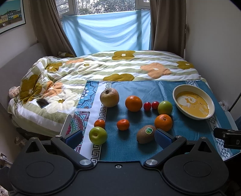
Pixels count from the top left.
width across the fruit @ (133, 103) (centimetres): 6.2
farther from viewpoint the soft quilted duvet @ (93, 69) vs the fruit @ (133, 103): soft quilted duvet
